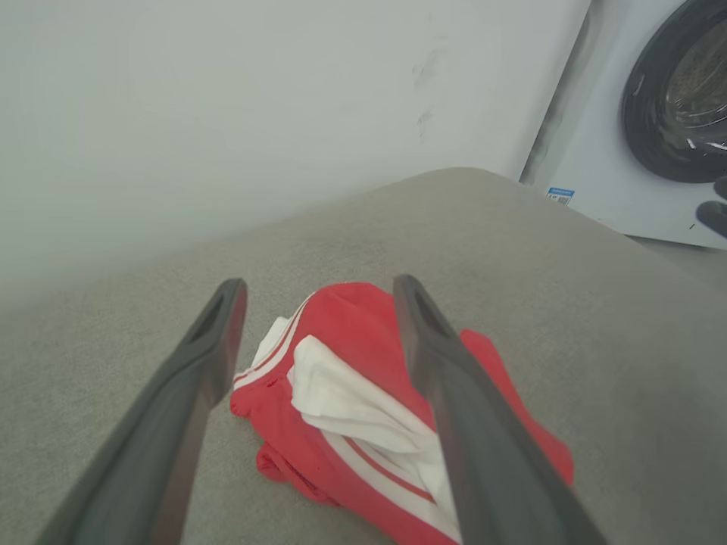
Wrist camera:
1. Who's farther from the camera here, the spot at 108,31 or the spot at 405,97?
The spot at 405,97 is the farther one.
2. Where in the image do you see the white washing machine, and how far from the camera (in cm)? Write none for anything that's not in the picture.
687,113, 97.1 cm
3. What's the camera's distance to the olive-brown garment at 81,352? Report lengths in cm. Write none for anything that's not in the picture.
none
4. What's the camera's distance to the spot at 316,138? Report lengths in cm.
Maybe 60.9 cm.
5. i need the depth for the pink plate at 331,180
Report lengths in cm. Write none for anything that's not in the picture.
none
